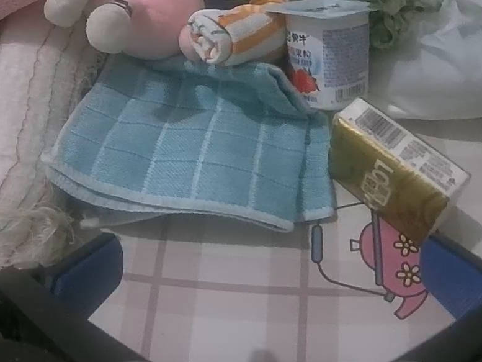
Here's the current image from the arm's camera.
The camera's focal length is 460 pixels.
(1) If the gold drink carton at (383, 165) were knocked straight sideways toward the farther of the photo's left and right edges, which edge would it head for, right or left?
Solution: Left.
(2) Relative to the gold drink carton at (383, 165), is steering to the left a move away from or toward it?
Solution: Away from.
